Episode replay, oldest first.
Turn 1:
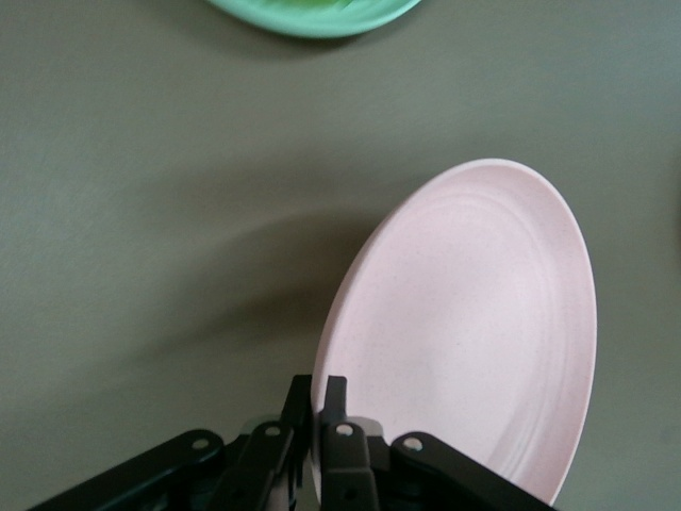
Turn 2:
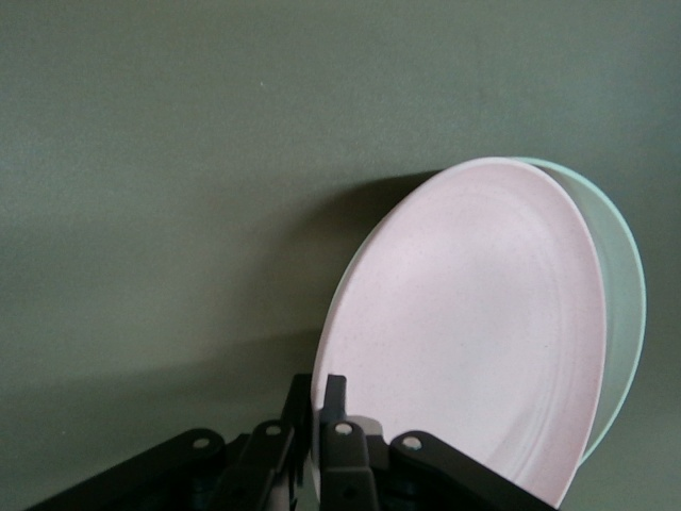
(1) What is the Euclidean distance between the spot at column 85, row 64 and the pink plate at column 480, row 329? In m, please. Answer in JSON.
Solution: {"answer_m": 0.204}
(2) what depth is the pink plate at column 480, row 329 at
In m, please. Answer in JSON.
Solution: {"answer_m": 0.202}
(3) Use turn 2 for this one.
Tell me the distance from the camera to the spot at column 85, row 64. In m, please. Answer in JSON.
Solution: {"answer_m": 0.158}
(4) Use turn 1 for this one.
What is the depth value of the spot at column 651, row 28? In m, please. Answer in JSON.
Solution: {"answer_m": 0.335}
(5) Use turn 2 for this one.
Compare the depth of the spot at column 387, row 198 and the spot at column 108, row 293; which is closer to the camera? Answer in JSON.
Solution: {"answer": "spot at column 108, row 293"}
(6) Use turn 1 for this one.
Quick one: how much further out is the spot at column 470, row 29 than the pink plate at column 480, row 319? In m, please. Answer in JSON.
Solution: {"answer_m": 0.076}
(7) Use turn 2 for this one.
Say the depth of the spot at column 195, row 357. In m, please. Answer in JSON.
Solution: {"answer_m": 0.189}
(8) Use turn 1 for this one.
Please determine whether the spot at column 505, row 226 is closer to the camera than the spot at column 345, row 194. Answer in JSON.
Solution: {"answer": true}
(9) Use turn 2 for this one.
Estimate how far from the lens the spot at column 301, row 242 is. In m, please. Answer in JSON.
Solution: {"answer_m": 0.196}
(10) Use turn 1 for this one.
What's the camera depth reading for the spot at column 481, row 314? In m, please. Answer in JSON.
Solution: {"answer_m": 0.200}
